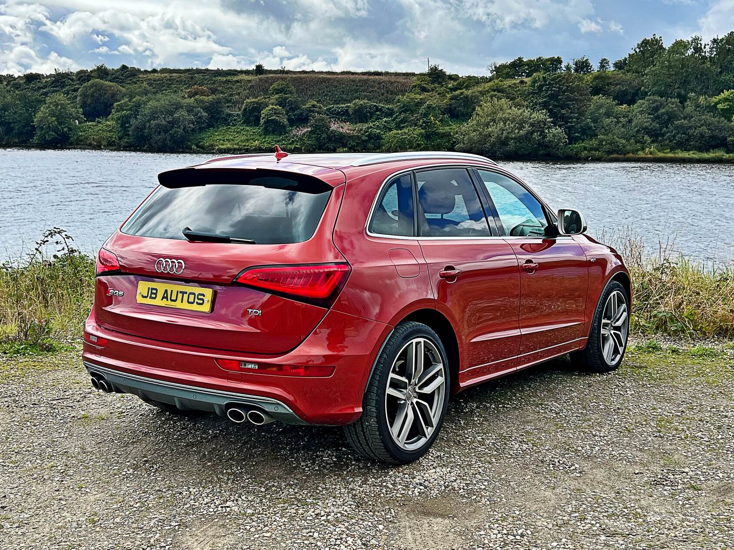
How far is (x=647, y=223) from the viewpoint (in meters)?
26.5

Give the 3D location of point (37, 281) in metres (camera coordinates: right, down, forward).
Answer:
(-4.69, 0.09, 10.29)

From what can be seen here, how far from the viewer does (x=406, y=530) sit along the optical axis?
10.9 feet

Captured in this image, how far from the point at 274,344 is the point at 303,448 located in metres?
1.11

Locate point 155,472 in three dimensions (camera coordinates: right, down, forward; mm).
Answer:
(-1166, 1090, 3984)

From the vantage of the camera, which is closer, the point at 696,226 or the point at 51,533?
the point at 51,533

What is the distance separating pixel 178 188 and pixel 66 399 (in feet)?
7.43

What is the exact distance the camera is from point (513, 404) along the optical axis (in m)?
5.34

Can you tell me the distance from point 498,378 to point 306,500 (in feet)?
7.36

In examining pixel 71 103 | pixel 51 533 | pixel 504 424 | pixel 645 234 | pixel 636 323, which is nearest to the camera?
pixel 51 533

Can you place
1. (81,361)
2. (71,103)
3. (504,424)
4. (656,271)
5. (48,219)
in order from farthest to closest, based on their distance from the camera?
(71,103) → (48,219) → (656,271) → (81,361) → (504,424)

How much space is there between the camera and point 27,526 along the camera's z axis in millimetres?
3341

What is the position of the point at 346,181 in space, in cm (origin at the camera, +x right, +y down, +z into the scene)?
(-11, -50, 385)

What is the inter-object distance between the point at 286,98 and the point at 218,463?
54.7m

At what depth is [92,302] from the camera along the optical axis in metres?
9.42

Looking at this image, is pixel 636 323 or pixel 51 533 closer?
pixel 51 533

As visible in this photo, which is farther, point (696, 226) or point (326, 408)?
point (696, 226)

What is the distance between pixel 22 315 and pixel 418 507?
6290 millimetres

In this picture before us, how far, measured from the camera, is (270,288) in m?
3.46

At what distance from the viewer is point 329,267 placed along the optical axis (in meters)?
3.51

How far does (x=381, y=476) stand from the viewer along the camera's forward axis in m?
3.95

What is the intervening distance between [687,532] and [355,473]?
66.0 inches

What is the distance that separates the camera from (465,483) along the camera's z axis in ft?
12.7
